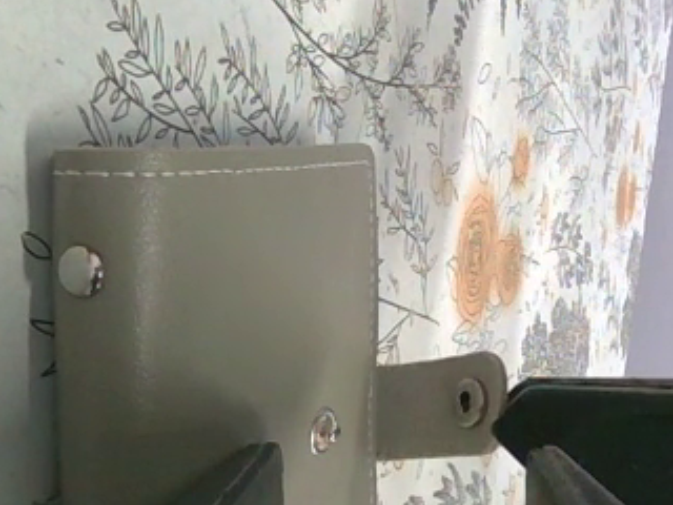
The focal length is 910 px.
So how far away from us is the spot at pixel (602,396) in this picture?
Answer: 16.5 cm from the camera.
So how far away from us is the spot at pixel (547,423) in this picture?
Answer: 16.7 cm from the camera.
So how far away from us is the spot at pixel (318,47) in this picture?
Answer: 18.9 cm from the camera.
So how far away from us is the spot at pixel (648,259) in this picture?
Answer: 67.7 cm from the camera.
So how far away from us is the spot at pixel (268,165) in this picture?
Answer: 14.4 cm from the camera.
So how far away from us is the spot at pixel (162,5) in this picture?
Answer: 14.3 cm from the camera.
